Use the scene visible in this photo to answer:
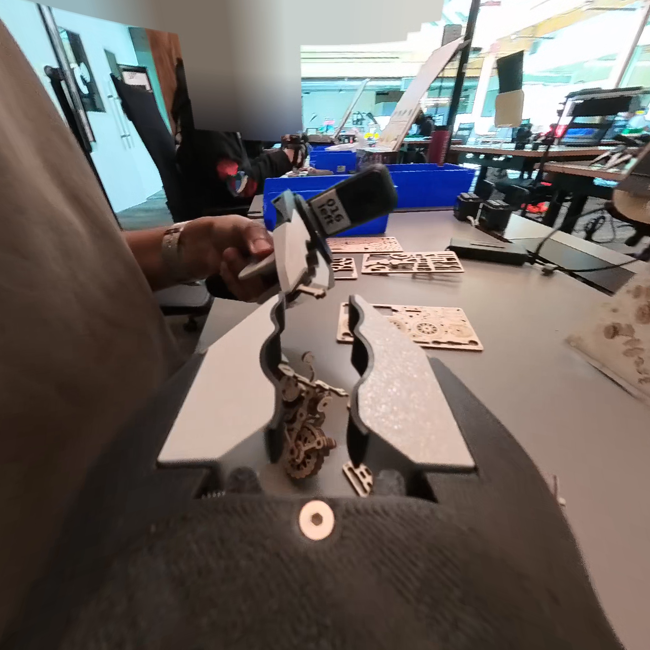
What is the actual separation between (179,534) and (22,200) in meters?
0.232

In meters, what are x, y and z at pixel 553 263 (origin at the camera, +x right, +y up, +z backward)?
(0.416, 0.114, -0.535)

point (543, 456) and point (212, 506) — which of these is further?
point (543, 456)

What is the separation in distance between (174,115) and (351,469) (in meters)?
1.341

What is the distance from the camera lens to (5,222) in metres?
0.159

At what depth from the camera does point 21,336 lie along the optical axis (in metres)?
0.158

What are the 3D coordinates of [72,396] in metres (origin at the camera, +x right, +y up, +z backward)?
(-0.163, -0.046, -0.181)

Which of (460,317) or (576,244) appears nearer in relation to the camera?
(460,317)

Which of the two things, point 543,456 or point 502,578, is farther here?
point 543,456

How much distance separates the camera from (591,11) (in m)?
4.568

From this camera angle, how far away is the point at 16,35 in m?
2.630

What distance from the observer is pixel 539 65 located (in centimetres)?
492.2

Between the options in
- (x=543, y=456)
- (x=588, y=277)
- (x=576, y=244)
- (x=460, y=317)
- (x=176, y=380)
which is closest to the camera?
(x=176, y=380)

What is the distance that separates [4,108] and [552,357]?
49.8cm

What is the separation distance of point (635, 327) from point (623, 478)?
14.7 cm

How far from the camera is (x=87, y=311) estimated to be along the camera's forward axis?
0.678 ft

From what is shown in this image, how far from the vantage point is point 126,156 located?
4024 millimetres

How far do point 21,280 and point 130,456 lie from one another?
176 millimetres

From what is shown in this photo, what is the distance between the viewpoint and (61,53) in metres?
0.599

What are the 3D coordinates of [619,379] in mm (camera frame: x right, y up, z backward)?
(280, -51, -283)

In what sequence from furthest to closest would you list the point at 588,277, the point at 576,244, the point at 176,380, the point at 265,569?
1. the point at 576,244
2. the point at 588,277
3. the point at 176,380
4. the point at 265,569

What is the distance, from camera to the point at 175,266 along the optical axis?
0.318 meters

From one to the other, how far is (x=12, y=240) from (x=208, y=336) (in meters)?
0.204
